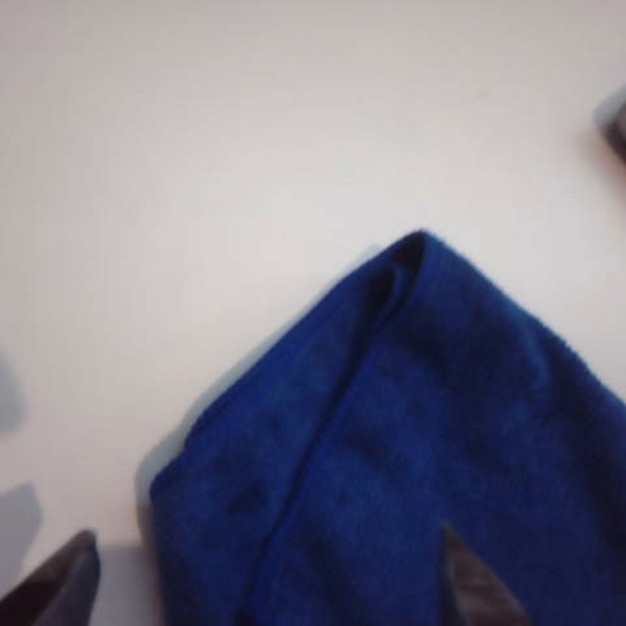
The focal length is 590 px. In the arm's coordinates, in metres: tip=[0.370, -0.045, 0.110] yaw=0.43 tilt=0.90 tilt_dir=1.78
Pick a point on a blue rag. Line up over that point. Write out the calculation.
Blue rag: at (419, 407)
Going straight down, the gripper lands at: (219, 545)
Offset right in the picture ≈ 0.058 m
Offset up in the picture ≈ 0.040 m
Picture right, in the arm's axes = (cos(yaw), sin(yaw)) = (cos(0.43), sin(0.43)) = (0.909, 0.417)
Picture up, in the arm's axes = (-sin(yaw), cos(yaw)) = (-0.417, 0.909)
Move = offset right · picture right + offset up · picture up = 0.058 · (0.909, 0.417) + 0.040 · (-0.417, 0.909) = (0.036, 0.061) m
Target = tip + move = (0.370, -0.045) + (0.036, 0.061) = (0.406, 0.016) m
Distance to move = √(0.036² + 0.061²) = 0.071 m
Already lined up (within 0.02 m)? 0.071 ≥ 0.02, so no
